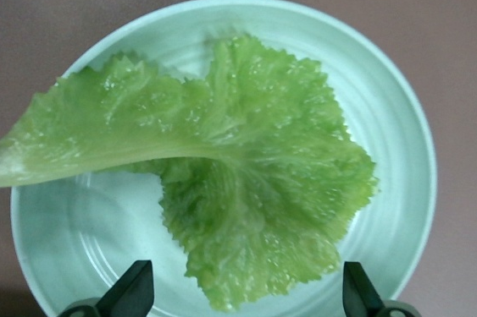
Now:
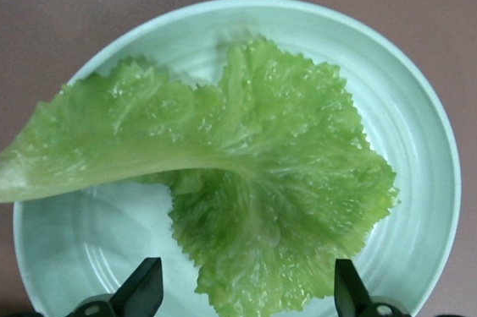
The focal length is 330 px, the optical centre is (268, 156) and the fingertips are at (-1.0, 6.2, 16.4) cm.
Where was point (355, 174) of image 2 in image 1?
[336, 164]
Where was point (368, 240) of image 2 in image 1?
[351, 228]
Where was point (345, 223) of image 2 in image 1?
[328, 212]
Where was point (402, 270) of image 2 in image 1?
[384, 255]
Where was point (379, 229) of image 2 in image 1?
[361, 217]
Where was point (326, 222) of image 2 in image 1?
[310, 211]
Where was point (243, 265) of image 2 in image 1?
[230, 249]
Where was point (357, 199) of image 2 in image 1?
[340, 188]
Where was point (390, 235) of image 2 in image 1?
[371, 222]
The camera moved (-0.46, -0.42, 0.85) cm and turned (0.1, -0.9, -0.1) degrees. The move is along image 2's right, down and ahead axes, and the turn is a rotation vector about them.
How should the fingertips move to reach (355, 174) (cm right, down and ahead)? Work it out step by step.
In image 1: (336, 164)
Lens distortion: small
With the camera's turn undone = (336, 164) rotated by (-0.1, 0.9, 0.1) degrees = (341, 165)
Shift in x = 341 - 355 = -14 px
Pixels from centre = 341 - 268 = 73 px
Depth = (focal length * move right - pixels from centre * move ahead) / shift = (330 * (-0.46) - 73 * 0.85) / (-14) = (-151.8 - 62.05) / (-14) = -213.85 / (-14) = 15.3 cm
Right of the camera = (x - centre x) * depth / focal length = (355 - 268) * 15.3 / 330 = 4.0 cm
Down from the camera = (y - centre y) * depth / focal length = (174 - 156) * 15.3 / 330 = 0.8 cm
From the fingertips = (right, down, depth) - fingertips = (4.0, 0.8, 15.3) - (-1.0, 6.2, 16.4) = (5.0, -5.4, -1.1) cm
Between the fingers? no
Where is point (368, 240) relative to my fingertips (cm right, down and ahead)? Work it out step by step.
In image 1: (351, 228)
Lens distortion: small
With the camera's turn undone = (351, 228) rotated by (-0.1, 0.9, 0.1) degrees = (356, 229)
Shift in x = 356 - 368 = -12 px
Pixels from centre = 356 - 268 = 88 px
Depth = (focal length * move right - pixels from centre * move ahead) / shift = (330 * (-0.46) - 88 * 0.85) / (-12) = (-151.8 - 74.8) / (-12) = -226.6 / (-12) = 18.9 cm
Right of the camera = (x - centre x) * depth / focal length = (368 - 268) * 18.9 / 330 = 5.7 cm
Down from the camera = (y - centre y) * depth / focal length = (240 - 156) * 18.9 / 330 = 4.8 cm
From the fingertips = (right, down, depth) - fingertips = (5.7, 4.8, 18.9) - (-1.0, 6.2, 16.4) = (6.7, -1.4, 2.5) cm
Between the fingers? no
